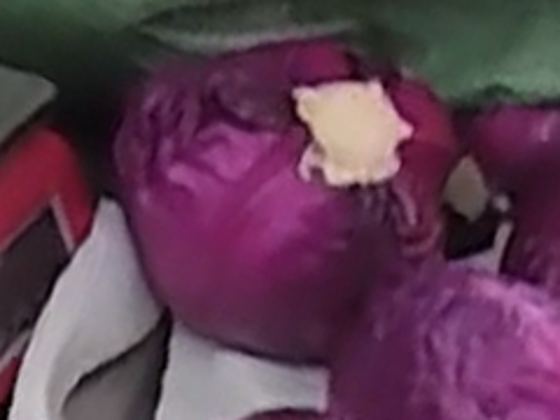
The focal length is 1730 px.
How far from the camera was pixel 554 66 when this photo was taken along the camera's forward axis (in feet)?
2.449

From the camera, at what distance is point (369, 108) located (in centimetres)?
66.2

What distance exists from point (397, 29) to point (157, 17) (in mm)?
102

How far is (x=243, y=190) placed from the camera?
2.170 ft

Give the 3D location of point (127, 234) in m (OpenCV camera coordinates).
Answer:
(-0.063, 0.010, 0.727)

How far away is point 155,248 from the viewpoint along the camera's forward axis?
701 millimetres

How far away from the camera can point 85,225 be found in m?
0.718

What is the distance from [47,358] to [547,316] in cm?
19.7

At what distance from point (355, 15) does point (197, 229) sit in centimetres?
11.7

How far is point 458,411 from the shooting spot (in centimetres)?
59.2

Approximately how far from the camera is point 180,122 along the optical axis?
2.176 feet

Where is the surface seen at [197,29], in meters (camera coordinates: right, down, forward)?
(-0.033, -0.073, 0.714)

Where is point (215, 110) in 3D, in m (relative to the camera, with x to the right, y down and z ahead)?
(-0.024, -0.037, 0.659)

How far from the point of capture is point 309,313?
687 mm

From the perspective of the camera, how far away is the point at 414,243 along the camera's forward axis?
0.674 metres
